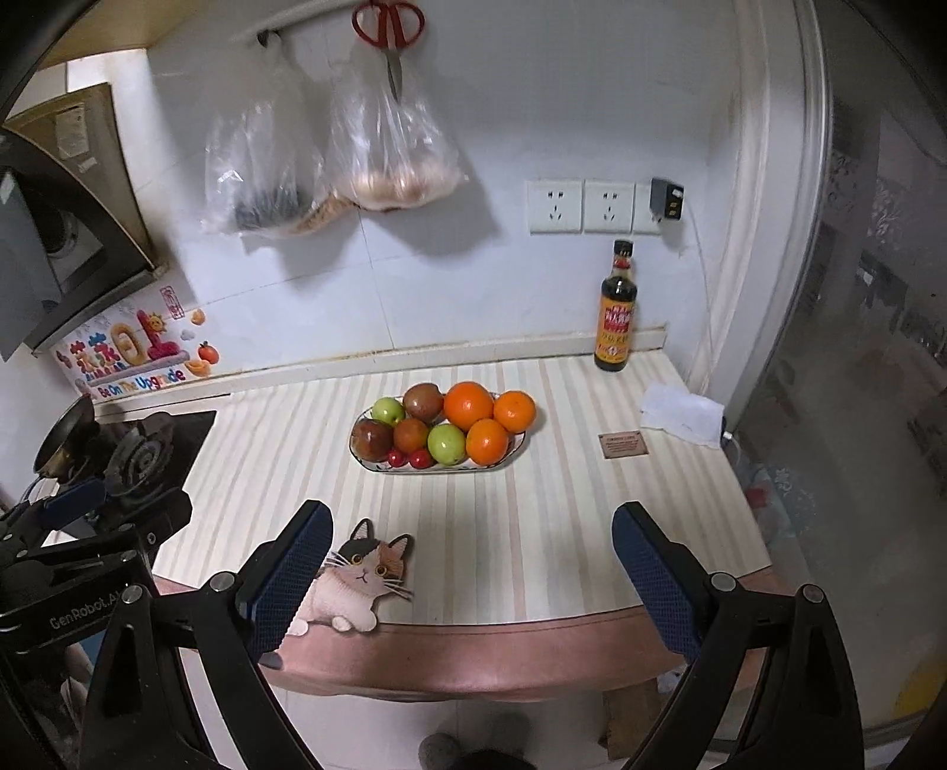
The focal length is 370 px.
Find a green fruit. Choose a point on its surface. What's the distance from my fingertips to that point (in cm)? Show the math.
Where the fingertips would meet: pixel (474, 503), depth ≈ 12.9 cm
Green fruit: pixel (445, 439), depth ≈ 50.4 cm
Forward = object depth - fingertip depth = 50.4 - 12.9 = 37.5 cm
Right of the fingertips ≈ -3.7 cm
Down from the fingertips ≈ 1.5 cm
Distance = √(forward² + right² + down²) = √(37.5² + (-3.7)² + 1.5²) = 37.7 cm
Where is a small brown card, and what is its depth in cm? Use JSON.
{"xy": [616, 445], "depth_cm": 53.1}
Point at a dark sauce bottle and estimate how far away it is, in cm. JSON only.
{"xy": [619, 292], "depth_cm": 54.2}
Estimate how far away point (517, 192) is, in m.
0.485
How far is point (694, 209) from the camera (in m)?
0.481
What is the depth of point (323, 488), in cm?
52.5
